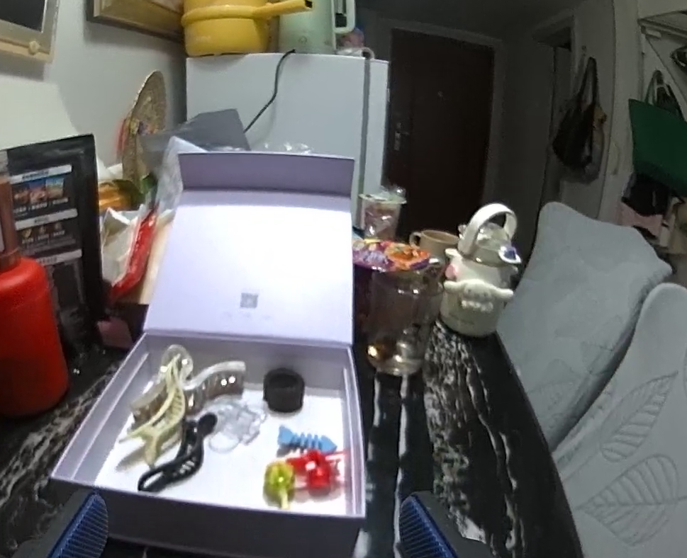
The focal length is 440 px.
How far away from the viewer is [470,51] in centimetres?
336.0

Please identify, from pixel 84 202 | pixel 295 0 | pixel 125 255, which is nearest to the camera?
pixel 84 202

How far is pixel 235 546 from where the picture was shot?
0.813 feet

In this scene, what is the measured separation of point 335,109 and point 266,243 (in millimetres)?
662

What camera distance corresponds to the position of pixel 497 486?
1.170 feet

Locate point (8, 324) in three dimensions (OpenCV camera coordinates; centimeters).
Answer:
(-30.2, 2.7, 31.1)

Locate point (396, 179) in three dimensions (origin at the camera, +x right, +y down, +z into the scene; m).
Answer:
(0.494, -0.900, 3.852)

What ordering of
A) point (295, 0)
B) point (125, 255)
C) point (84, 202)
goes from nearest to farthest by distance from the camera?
1. point (84, 202)
2. point (125, 255)
3. point (295, 0)

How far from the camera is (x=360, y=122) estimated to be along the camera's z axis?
3.454ft

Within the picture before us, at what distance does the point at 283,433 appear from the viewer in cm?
37.0

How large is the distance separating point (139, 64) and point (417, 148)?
122.90 inches

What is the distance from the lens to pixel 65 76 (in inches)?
24.79

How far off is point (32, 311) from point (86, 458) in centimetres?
15.6

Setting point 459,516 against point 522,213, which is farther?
point 522,213

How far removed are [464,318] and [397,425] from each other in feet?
0.80

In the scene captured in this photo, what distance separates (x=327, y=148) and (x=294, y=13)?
38.3cm

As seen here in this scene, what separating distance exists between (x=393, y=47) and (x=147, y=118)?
3.33m

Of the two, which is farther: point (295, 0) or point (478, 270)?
point (295, 0)

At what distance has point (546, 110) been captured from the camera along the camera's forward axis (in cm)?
279.0

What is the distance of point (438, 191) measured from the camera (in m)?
3.85

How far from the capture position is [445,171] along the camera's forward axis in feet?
12.40

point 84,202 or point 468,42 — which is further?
point 468,42

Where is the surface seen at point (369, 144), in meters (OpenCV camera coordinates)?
(0.076, -0.341, 1.072)
